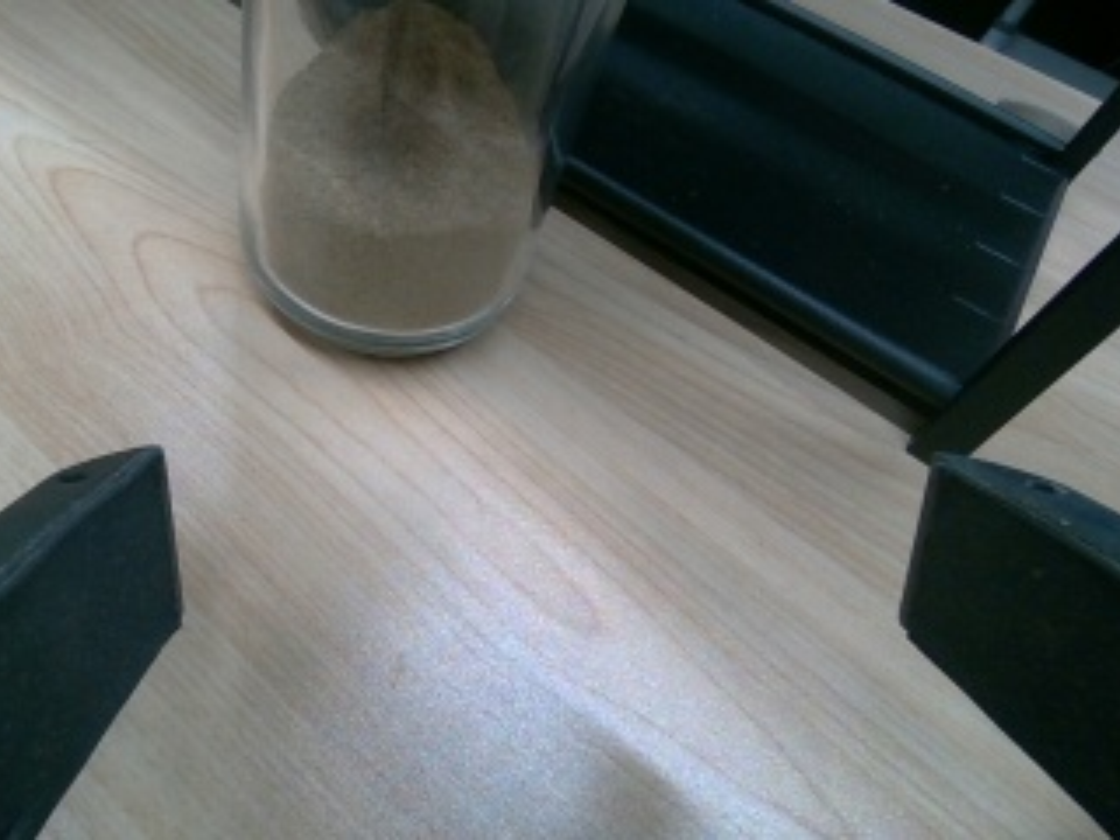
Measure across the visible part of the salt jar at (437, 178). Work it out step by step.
Real span ≈ 5.7 cm
Edge pixels: (243, 178), (551, 178)
Apparent span = 551 - 243 = 308 px
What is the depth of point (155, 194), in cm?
17.5
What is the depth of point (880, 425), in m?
0.18
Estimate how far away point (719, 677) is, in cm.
12.7
